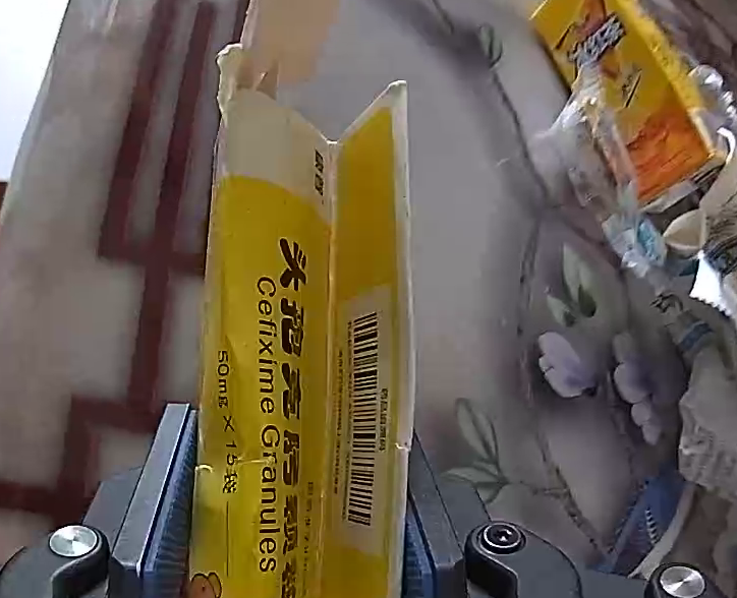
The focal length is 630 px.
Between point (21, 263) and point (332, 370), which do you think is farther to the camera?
point (21, 263)

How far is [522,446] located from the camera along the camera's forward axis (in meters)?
0.228

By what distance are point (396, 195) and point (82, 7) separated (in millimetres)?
201

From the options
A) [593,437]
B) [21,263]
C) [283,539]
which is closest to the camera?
[283,539]

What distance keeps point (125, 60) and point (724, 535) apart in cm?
35.5

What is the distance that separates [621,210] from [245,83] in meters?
0.235

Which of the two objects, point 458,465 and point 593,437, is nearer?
point 458,465

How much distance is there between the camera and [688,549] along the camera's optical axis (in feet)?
0.840

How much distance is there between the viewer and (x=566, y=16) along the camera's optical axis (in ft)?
1.027

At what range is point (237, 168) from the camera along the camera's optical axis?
10.1 cm

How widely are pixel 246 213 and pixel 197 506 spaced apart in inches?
1.92

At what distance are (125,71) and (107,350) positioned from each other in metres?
0.105

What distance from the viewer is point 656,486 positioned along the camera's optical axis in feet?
0.844

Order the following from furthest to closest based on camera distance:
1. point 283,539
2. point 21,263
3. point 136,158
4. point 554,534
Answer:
point 554,534 → point 136,158 → point 21,263 → point 283,539

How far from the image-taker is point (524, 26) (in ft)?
1.097

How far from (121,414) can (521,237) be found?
0.587ft

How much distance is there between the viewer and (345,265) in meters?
0.109

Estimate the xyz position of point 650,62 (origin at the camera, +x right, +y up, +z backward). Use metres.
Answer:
(0.148, 0.116, -0.280)

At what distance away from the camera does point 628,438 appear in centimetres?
25.8

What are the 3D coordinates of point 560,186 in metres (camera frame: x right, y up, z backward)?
(0.094, 0.053, -0.291)

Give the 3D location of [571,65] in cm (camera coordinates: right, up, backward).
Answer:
(11.5, 12.5, -31.5)

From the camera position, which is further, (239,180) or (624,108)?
(624,108)

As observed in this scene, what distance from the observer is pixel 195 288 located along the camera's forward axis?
0.190m
